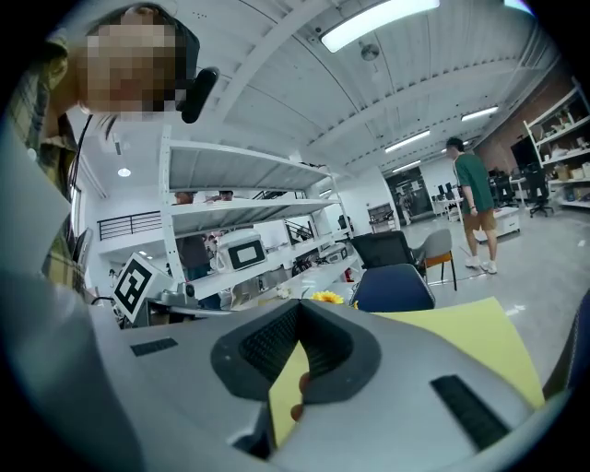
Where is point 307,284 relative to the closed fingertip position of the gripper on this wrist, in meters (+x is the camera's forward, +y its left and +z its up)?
(1.268, -0.093, -0.486)

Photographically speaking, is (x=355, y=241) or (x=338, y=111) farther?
(x=338, y=111)

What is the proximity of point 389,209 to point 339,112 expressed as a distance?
3690mm

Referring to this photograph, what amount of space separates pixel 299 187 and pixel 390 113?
2430mm

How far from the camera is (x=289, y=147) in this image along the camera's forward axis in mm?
2233

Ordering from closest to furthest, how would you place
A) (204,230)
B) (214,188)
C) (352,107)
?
(204,230) → (214,188) → (352,107)

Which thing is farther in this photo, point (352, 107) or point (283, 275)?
point (283, 275)

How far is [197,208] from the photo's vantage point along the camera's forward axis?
63.1 centimetres

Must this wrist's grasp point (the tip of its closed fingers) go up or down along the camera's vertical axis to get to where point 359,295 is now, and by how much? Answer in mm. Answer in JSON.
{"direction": "down", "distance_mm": 321}

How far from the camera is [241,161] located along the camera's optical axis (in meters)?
1.035

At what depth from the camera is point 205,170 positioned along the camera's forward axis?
37.47 inches

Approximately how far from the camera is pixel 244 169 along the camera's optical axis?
1.168 metres

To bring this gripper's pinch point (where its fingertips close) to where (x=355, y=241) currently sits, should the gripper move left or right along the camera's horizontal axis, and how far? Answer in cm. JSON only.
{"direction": "right", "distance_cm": 50.7}

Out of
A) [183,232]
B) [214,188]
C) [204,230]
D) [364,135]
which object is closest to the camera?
[183,232]

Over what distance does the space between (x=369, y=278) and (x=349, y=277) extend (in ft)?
5.569

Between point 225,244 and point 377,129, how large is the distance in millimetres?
3707

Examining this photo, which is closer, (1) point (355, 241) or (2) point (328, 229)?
(1) point (355, 241)

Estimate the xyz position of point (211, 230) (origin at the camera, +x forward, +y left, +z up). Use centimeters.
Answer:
(116.5, 80.7, 1.6)

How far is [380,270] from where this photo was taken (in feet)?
2.404

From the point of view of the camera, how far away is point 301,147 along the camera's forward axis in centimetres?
256.8

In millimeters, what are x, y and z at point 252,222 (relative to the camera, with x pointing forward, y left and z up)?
(1536, 533, 104)

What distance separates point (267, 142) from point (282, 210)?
1324mm

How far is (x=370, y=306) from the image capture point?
0.663 meters

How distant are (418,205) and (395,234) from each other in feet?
15.715

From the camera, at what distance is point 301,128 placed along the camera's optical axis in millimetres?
2156

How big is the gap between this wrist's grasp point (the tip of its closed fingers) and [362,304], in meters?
0.780

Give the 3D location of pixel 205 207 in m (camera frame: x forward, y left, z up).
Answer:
(0.662, 0.505, 0.129)
